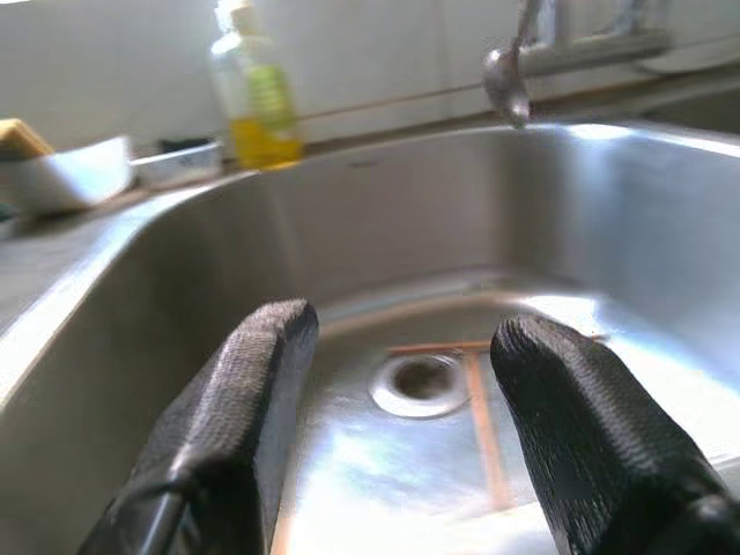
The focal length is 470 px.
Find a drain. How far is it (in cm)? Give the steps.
Location: (422, 386)
Opposite edges: (370, 386), (465, 386)
Apparent size = 465 - 370 = 95 px
True size ≈ 9.2 cm
Distance = focal length · true size / apparent size = 470 · 9.2 / 95 = 45.5 cm
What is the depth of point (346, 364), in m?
0.494
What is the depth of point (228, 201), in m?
0.457
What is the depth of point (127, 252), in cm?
32.9
